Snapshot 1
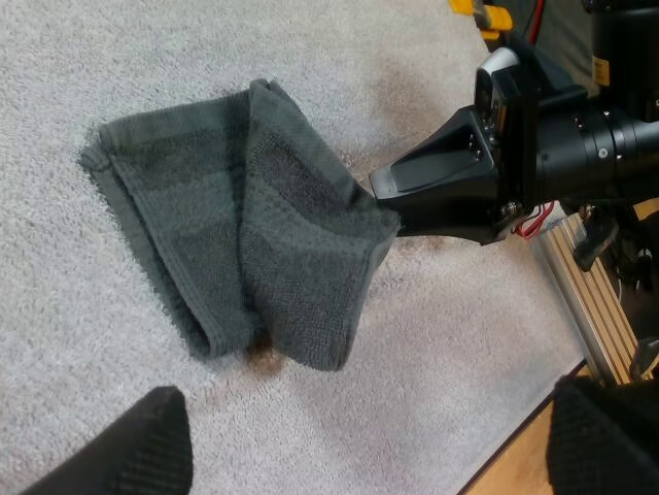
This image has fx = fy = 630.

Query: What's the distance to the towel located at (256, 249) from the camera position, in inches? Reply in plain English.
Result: The towel located at (256, 249) lies at roughly 13.7 inches from the camera.
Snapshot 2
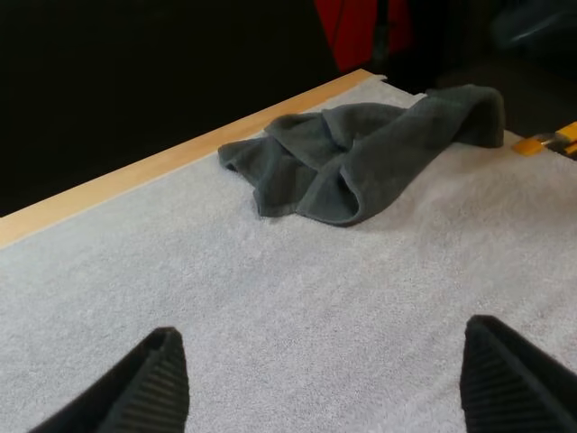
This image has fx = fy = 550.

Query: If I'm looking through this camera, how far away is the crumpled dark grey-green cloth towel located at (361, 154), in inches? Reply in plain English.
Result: The camera is separated from the crumpled dark grey-green cloth towel located at (361, 154) by 24.2 inches.
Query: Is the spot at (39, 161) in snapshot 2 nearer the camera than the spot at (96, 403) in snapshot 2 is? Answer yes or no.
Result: No.
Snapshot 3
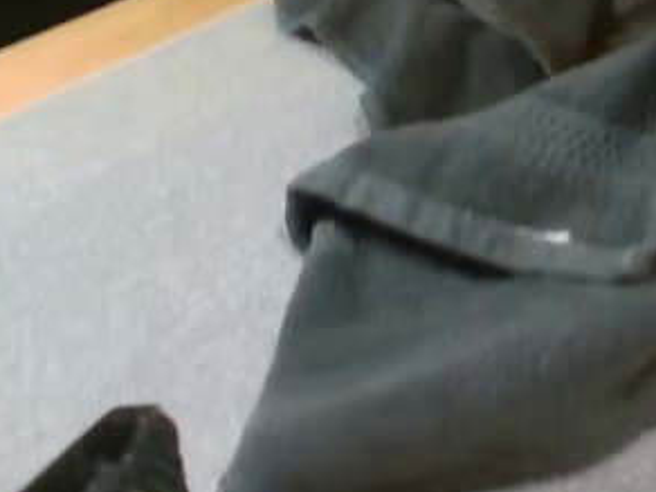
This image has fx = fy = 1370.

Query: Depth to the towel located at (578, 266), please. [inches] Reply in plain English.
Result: The towel located at (578, 266) lies at roughly 19.9 inches from the camera.
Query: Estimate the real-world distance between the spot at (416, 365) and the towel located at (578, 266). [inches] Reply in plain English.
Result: Between the spot at (416, 365) and the towel located at (578, 266), the distance is 2.9 inches.
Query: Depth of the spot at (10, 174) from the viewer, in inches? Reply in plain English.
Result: Along the camera's viewing axis, the spot at (10, 174) is 25.3 inches out.
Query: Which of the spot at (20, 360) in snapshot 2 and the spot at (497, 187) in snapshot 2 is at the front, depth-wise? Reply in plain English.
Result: Of the two, the spot at (20, 360) in snapshot 2 and the spot at (497, 187) in snapshot 2, the one nearest the camera is the spot at (20, 360) in snapshot 2.
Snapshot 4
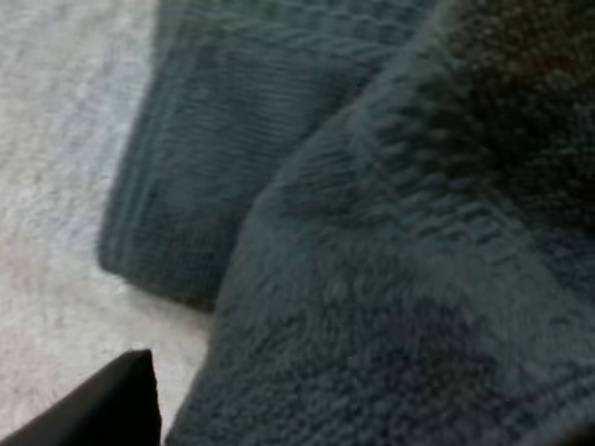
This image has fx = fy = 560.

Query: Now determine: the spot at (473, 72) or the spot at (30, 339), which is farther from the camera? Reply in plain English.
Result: Between the spot at (473, 72) and the spot at (30, 339), the object deeper in the scene is the spot at (30, 339).
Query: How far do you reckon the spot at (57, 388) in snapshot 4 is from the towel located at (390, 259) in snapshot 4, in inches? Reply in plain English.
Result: The distance separating the spot at (57, 388) in snapshot 4 and the towel located at (390, 259) in snapshot 4 is roughly 5.9 inches.
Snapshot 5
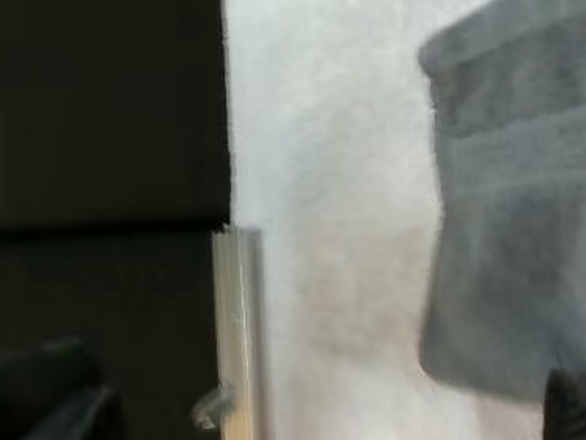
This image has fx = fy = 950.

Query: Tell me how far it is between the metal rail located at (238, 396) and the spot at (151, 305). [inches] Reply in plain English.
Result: The distance of the metal rail located at (238, 396) from the spot at (151, 305) is about 21.1 inches.
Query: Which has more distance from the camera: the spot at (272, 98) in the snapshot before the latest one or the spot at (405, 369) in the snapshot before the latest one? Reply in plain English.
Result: Of the pair the spot at (405, 369) in the snapshot before the latest one and the spot at (272, 98) in the snapshot before the latest one, the one farther out is the spot at (272, 98) in the snapshot before the latest one.
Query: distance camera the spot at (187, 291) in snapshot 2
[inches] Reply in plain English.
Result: The spot at (187, 291) in snapshot 2 is at a depth of 21.3 inches.
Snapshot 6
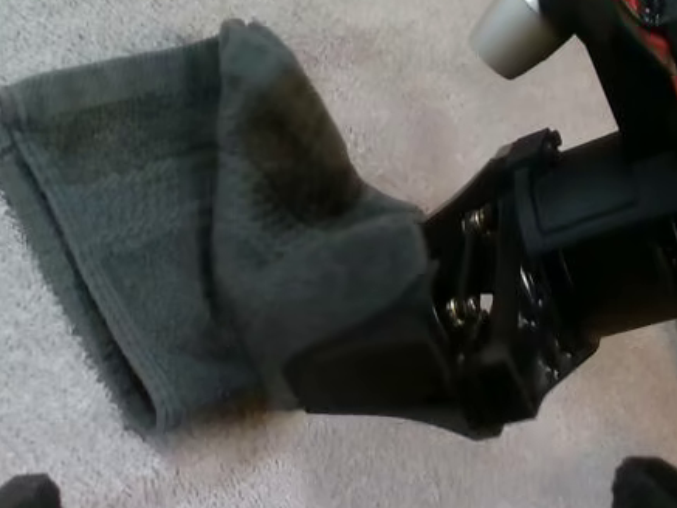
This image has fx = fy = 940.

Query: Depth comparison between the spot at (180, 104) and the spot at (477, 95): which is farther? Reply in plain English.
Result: When the spot at (180, 104) and the spot at (477, 95) are compared by camera distance, the farther is the spot at (477, 95).
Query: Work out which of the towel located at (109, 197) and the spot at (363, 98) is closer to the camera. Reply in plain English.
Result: Looking at the towel located at (109, 197) and the spot at (363, 98), what sits nearer the lens is the towel located at (109, 197).
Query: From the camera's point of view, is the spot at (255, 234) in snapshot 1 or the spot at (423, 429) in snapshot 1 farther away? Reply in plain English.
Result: Comparing the spot at (255, 234) in snapshot 1 and the spot at (423, 429) in snapshot 1, the more distant object is the spot at (423, 429) in snapshot 1.
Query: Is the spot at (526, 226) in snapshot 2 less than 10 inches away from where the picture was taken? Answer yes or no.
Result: No.
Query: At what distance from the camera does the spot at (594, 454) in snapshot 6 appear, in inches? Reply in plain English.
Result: The camera is separated from the spot at (594, 454) in snapshot 6 by 19.3 inches.
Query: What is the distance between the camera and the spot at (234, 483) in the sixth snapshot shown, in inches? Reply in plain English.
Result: Judging by eye, the spot at (234, 483) in the sixth snapshot shown is 13.5 inches from the camera.
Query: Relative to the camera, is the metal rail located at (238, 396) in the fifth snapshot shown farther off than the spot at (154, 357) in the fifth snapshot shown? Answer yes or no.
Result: No.
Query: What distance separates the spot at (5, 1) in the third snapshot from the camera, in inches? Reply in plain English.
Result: The z-distance from the camera to the spot at (5, 1) in the third snapshot is 33.6 inches.
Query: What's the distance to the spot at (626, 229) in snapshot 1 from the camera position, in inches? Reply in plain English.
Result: Seen from the camera, the spot at (626, 229) in snapshot 1 lies at a depth of 25.0 inches.
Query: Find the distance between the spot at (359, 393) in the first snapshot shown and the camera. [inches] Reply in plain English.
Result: The photo places the spot at (359, 393) in the first snapshot shown at a depth of 15.2 inches.
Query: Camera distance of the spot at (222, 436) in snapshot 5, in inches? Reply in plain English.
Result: Measured from the camera, the spot at (222, 436) in snapshot 5 is 28.9 inches away.
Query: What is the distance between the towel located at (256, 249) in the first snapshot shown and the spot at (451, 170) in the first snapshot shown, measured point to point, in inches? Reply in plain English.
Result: The estimated distance from the spot at (451, 170) in the first snapshot shown to the towel located at (256, 249) in the first snapshot shown is 4.6 inches.
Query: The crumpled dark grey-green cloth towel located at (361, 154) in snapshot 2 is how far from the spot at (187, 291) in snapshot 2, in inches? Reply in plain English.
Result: Measured point to point, the spot at (187, 291) in snapshot 2 and the crumpled dark grey-green cloth towel located at (361, 154) in snapshot 2 are 9.5 inches apart.
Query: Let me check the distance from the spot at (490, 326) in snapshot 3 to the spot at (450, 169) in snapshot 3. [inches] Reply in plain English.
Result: In the real scene, the spot at (490, 326) in snapshot 3 and the spot at (450, 169) in snapshot 3 are separated by 3.1 inches, point to point.
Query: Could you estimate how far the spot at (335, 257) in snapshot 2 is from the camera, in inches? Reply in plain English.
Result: From where the picture was taken, the spot at (335, 257) in snapshot 2 is about 22.4 inches away.
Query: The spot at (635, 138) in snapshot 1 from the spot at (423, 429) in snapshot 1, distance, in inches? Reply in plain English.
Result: The straight-line distance between the spot at (635, 138) in snapshot 1 and the spot at (423, 429) in snapshot 1 is 8.6 inches.
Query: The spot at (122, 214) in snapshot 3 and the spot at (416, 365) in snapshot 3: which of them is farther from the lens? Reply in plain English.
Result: Between the spot at (122, 214) in snapshot 3 and the spot at (416, 365) in snapshot 3, the one lying at greater depth is the spot at (122, 214) in snapshot 3.
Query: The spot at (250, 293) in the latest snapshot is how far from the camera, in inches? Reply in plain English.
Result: Seen from the camera, the spot at (250, 293) in the latest snapshot lies at a depth of 12.7 inches.
